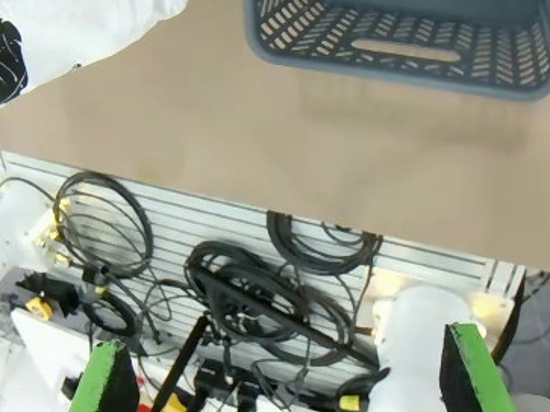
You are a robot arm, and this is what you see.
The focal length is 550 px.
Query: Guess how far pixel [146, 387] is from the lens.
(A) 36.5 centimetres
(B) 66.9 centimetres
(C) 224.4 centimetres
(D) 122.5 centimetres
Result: D
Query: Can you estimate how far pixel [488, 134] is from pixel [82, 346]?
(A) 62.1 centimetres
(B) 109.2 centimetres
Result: B
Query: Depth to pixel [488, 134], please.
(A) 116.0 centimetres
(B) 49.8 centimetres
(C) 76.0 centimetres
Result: B
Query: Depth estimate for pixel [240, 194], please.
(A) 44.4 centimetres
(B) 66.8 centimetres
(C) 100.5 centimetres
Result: B
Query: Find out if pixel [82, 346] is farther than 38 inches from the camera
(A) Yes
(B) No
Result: A
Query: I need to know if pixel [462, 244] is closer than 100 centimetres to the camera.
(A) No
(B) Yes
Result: B
